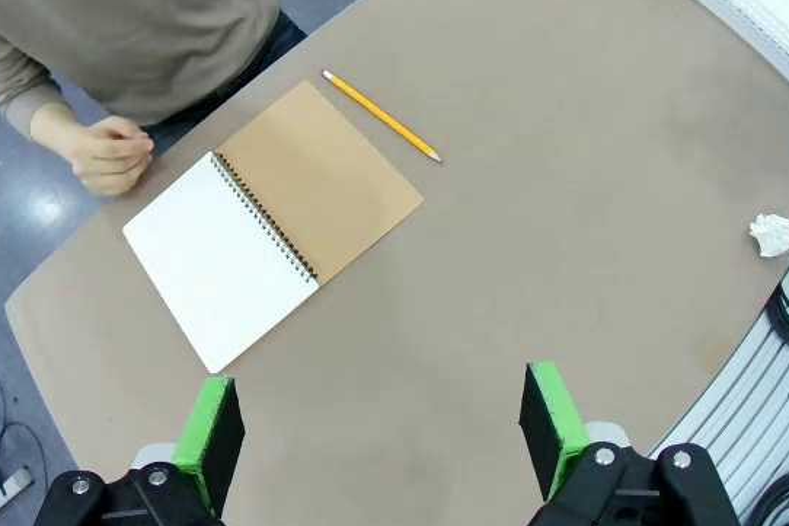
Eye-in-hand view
The real-world width of the notebook seen at (277, 210) is close to 28.0 centimetres.
The picture puts the paper seen at (772, 229) at a depth of 40.6 centimetres.
